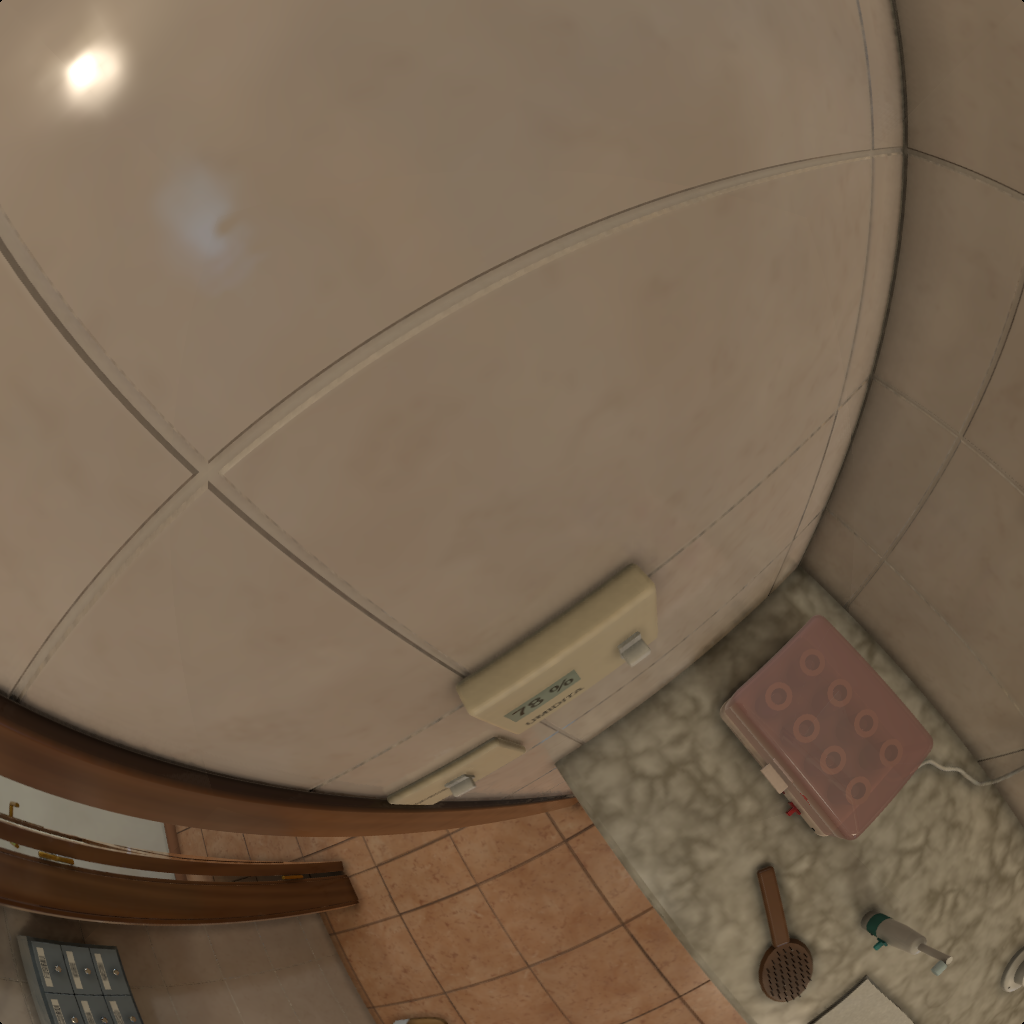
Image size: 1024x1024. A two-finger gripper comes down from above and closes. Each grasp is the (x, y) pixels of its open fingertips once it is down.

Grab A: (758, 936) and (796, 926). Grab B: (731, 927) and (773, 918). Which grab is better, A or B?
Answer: A

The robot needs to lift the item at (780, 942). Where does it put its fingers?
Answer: [[763, 937], [794, 925]]

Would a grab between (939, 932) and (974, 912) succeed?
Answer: No

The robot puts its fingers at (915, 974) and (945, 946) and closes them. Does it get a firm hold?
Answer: Yes

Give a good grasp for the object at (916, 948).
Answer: [[910, 965], [947, 947]]

